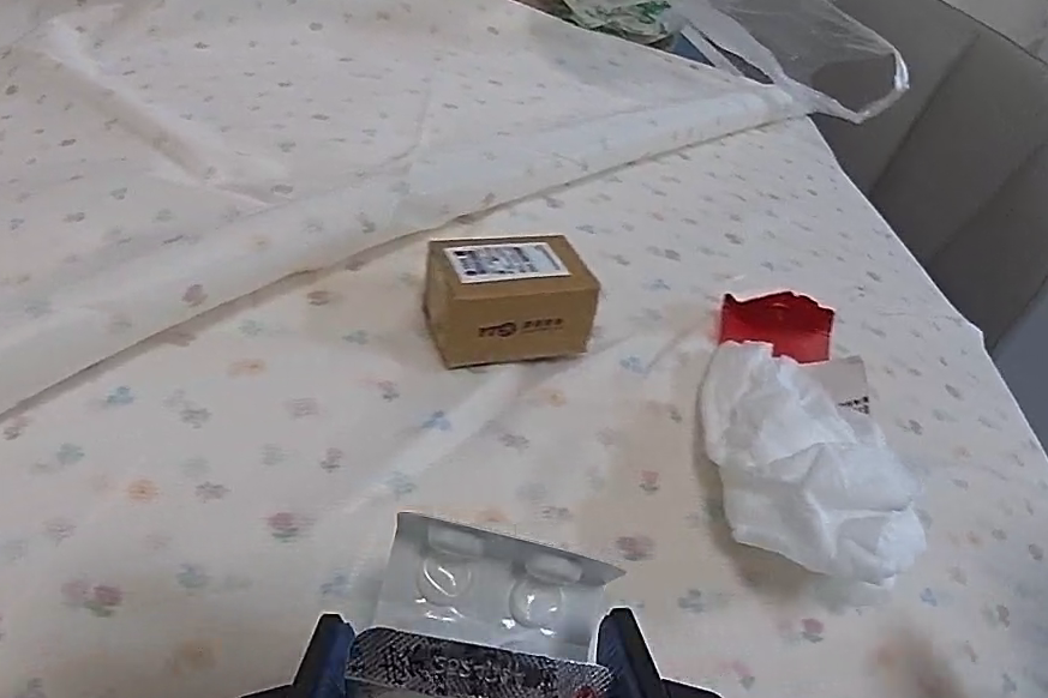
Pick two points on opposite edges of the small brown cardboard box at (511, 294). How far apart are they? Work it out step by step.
True size ≈ 3.9 cm
Edges: (509, 238), (514, 362)
Size in the image = √((514 − 509)² + (362 − 238)²) = 124 px
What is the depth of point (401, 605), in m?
0.127
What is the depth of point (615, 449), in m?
0.212
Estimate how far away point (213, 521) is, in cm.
16.9
